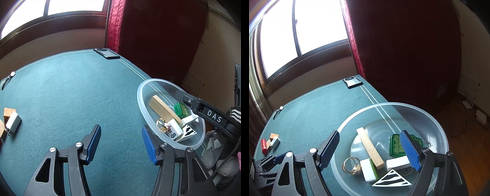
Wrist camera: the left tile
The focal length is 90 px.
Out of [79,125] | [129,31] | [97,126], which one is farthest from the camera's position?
[129,31]

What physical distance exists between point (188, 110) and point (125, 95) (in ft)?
0.613

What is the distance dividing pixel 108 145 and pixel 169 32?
854 millimetres

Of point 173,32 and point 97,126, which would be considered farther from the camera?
point 173,32

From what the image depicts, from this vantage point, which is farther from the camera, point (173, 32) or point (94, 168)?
point (173, 32)

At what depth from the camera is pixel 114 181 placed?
0.102 m

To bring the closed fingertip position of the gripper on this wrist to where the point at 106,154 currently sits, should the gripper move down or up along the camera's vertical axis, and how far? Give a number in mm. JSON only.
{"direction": "down", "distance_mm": 48}

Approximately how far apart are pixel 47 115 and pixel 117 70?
0.259 meters

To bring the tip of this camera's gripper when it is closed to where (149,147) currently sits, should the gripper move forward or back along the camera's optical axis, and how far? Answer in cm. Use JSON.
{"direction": "back", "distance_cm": 5.0}

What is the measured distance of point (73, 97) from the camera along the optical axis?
0.194 m

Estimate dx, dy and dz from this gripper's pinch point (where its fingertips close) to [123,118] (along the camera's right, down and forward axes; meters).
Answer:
(0.006, -0.003, 0.055)

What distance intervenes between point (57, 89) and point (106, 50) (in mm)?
364

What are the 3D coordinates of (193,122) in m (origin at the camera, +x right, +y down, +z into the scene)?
(0.220, 0.061, 0.214)

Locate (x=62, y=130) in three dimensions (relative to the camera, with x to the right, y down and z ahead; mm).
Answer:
(-103, 51, 137)

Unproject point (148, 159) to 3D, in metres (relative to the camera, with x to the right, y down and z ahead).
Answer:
(0.047, 0.099, 0.134)

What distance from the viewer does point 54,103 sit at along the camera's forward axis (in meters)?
0.169

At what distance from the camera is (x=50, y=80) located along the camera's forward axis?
214mm

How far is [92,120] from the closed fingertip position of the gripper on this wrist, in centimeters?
6.4

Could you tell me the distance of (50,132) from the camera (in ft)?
0.416

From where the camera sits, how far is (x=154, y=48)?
1.856 feet

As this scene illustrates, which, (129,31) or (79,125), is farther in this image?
(129,31)

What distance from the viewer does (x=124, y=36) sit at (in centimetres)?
41.0

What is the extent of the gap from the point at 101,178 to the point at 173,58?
1080mm

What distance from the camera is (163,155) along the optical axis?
2.53 inches

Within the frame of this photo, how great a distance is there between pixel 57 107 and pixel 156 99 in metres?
0.221

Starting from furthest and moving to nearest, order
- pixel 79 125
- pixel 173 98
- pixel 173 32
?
1. pixel 173 32
2. pixel 173 98
3. pixel 79 125

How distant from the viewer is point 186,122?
17.0 centimetres
